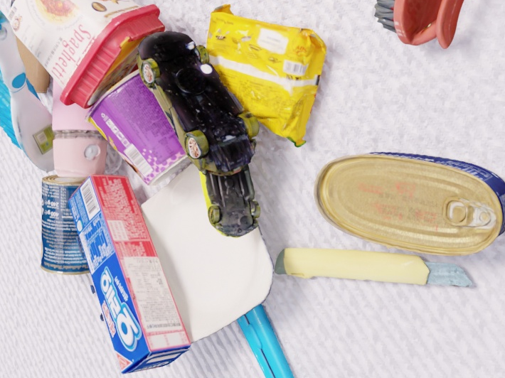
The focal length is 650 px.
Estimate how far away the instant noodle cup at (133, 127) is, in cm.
67.6
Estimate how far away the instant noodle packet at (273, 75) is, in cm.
62.1
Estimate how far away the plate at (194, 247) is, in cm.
67.3
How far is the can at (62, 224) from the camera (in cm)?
79.1
